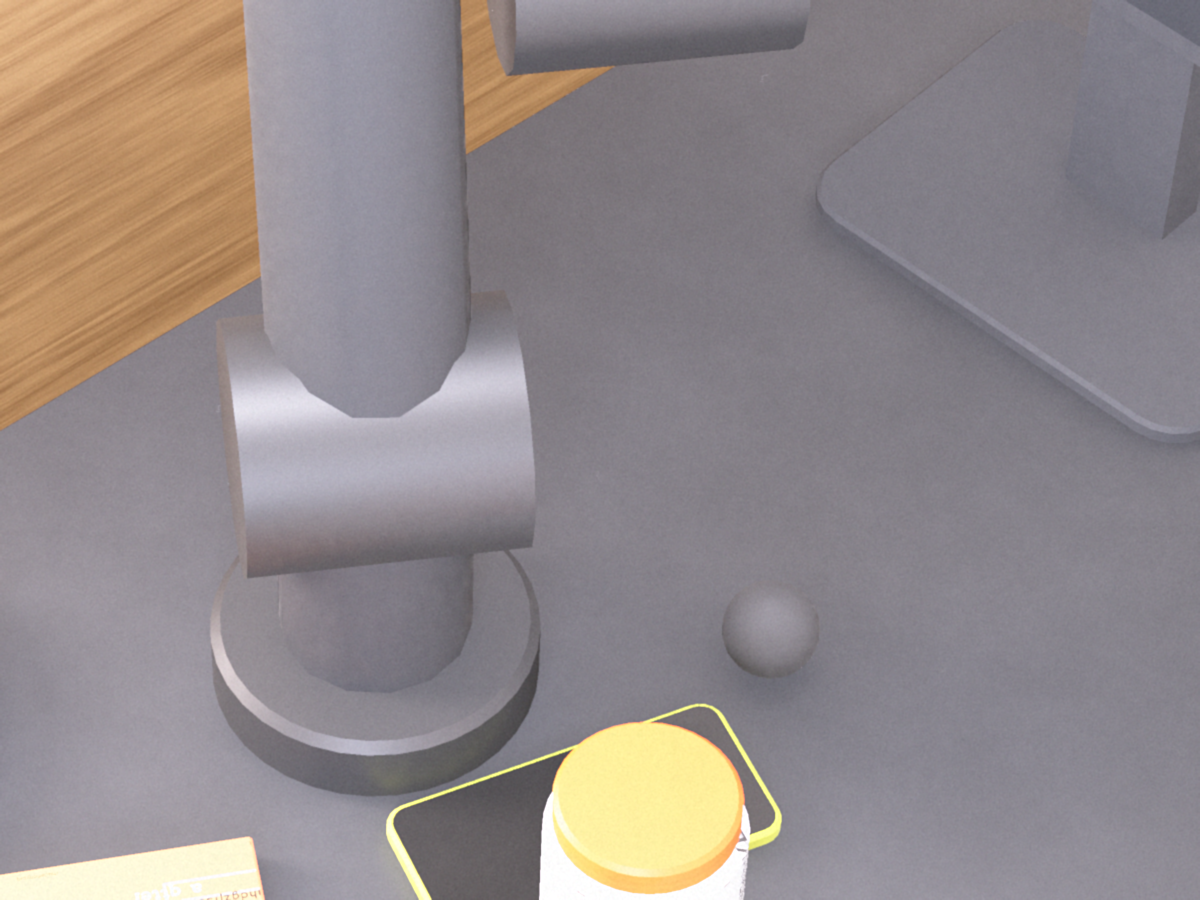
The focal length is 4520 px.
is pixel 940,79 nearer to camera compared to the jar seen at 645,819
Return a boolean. False
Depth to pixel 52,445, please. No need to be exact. The camera sees pixel 52,445 at a depth of 1.9 m.
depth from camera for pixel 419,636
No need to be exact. The camera sees pixel 419,636 at a depth of 1.8 m.
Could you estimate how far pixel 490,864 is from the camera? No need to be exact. In this image, the depth of pixel 490,864 is roughly 1.8 m.
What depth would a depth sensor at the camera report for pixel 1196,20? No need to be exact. The camera depth at pixel 1196,20 is 1.9 m.
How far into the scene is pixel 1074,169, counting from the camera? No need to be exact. Pixel 1074,169 is at a depth of 2.0 m.
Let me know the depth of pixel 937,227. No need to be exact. The z-distance from the camera to pixel 937,227 is 2.0 m.
